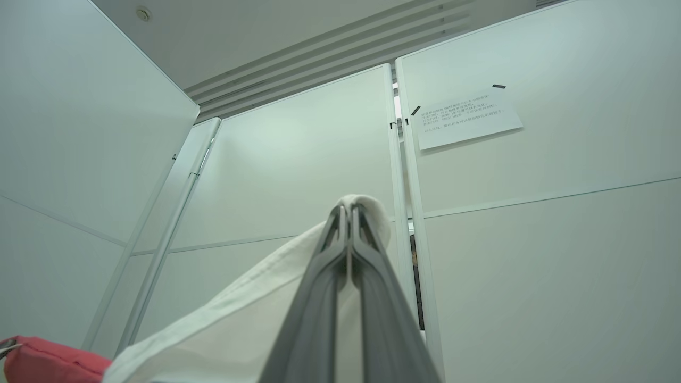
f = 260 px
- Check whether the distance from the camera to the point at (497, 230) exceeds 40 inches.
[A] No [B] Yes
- A
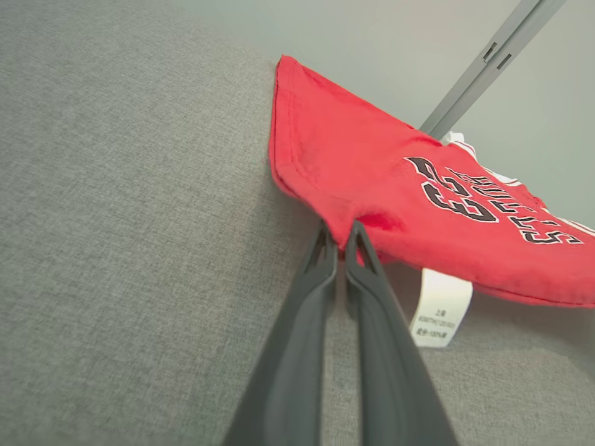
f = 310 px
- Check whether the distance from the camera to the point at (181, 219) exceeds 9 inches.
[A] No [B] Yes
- A
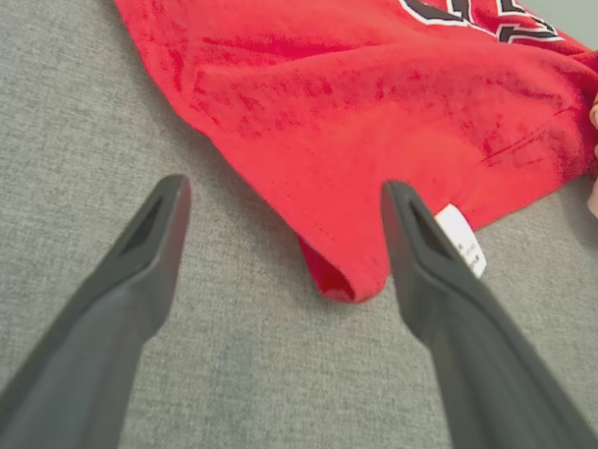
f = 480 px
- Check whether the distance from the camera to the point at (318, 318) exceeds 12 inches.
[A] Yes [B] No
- B
